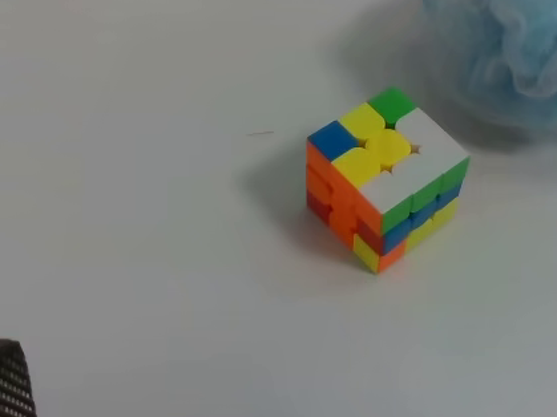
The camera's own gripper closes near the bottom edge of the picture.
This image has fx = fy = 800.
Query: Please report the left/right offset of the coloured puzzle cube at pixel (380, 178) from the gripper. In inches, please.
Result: right 0.5
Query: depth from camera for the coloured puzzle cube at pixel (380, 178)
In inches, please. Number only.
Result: 11.2
